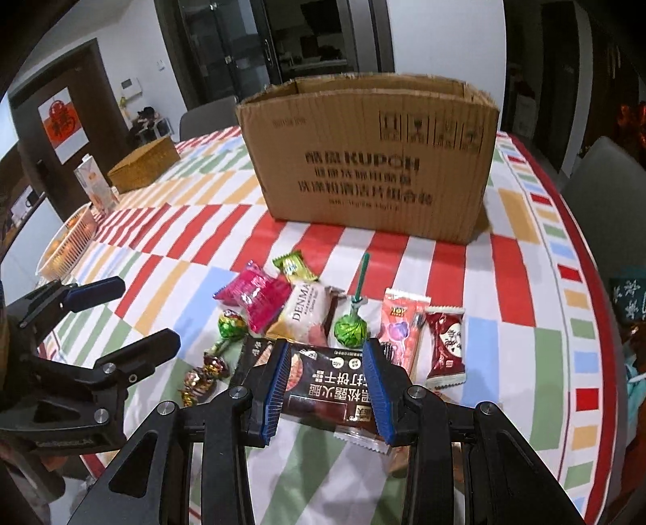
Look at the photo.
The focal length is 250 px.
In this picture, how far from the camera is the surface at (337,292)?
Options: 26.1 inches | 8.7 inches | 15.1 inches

8.7 inches

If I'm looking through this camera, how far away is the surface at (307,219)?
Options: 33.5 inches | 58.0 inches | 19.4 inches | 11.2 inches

11.2 inches

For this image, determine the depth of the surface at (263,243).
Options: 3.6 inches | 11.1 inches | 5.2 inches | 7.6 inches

11.1 inches

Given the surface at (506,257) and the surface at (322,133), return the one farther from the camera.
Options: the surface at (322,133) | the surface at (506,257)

the surface at (506,257)

